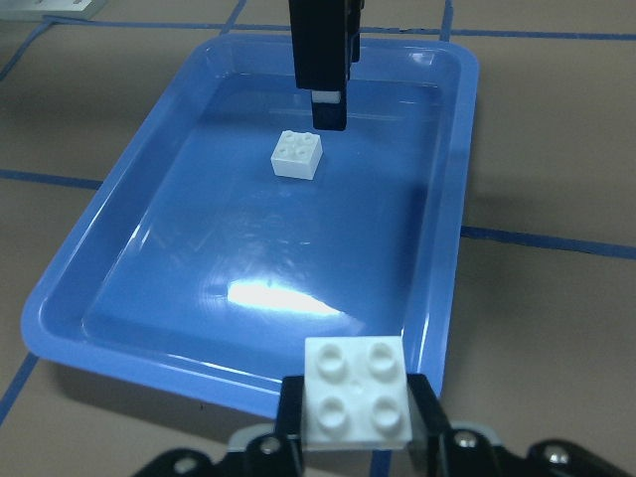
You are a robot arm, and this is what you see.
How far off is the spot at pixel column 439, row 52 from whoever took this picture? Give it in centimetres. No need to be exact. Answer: 40 centimetres
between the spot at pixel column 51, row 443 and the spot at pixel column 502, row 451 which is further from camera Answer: the spot at pixel column 51, row 443
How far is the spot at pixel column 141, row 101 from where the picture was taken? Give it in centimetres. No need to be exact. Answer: 46 centimetres
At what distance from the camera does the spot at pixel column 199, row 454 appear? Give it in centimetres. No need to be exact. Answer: 11 centimetres
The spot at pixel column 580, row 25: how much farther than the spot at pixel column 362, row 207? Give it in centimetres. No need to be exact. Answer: 9 centimetres
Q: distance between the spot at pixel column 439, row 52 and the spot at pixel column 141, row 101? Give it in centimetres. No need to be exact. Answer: 29 centimetres
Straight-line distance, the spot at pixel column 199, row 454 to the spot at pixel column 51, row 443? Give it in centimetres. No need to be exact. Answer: 23 centimetres
